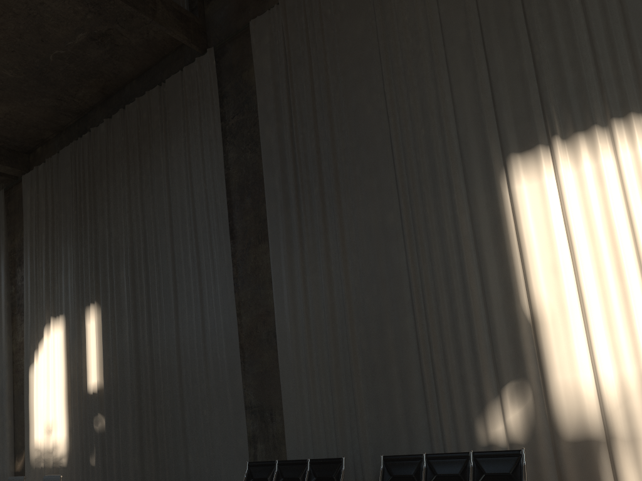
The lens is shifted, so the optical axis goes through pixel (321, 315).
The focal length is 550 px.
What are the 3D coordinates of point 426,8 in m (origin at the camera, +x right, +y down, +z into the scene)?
(1.52, -4.44, 7.98)

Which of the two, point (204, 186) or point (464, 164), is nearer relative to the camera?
point (464, 164)

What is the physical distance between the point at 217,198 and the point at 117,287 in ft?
11.1

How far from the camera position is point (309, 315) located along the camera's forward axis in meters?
8.86

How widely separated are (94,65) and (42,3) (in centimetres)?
189

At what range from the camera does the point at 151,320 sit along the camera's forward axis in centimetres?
1135

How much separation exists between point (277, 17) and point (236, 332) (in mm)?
5628

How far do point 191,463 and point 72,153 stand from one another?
27.8ft

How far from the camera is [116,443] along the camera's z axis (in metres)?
11.6

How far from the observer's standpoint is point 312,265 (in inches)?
350

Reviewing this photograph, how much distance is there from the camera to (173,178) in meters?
11.2

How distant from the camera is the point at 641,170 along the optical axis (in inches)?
244

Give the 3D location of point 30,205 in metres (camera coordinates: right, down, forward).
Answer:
(-7.78, -2.94, 14.75)

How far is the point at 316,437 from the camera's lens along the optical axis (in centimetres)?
853

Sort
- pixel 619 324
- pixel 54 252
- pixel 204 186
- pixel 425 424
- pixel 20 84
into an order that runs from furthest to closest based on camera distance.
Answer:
pixel 54 252 > pixel 20 84 > pixel 204 186 > pixel 425 424 > pixel 619 324

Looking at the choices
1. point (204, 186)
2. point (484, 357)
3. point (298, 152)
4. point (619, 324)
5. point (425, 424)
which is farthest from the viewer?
point (204, 186)

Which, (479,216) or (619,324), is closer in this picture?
(619,324)

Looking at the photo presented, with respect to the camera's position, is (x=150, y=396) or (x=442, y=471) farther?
(x=150, y=396)

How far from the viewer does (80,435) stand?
12425 millimetres

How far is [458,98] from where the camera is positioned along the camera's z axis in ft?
24.8

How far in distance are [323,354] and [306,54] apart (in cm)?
504

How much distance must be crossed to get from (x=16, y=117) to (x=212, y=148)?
6403 mm

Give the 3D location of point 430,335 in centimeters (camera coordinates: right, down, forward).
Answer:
(149, 28, 752)
